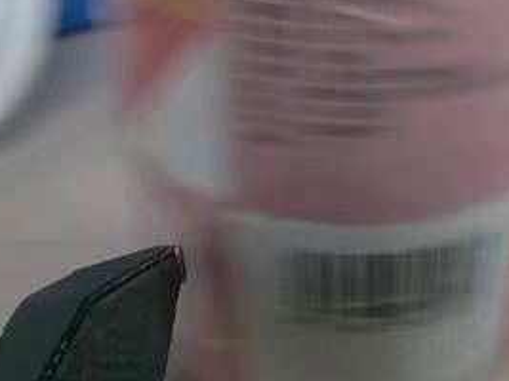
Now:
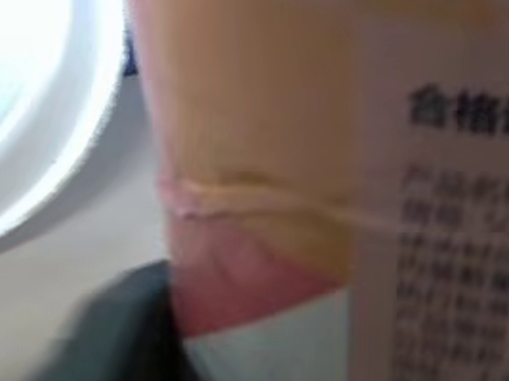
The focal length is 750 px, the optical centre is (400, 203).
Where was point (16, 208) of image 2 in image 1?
out of view
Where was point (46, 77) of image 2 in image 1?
out of view
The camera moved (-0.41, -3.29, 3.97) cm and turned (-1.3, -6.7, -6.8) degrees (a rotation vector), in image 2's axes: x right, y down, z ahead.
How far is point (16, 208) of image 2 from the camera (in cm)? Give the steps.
In image 1: out of view, so can't triangulate
Estimated depth ≈ 14.4 cm
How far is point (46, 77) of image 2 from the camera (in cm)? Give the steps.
In image 1: out of view, so can't triangulate
Estimated depth ≈ 15.3 cm
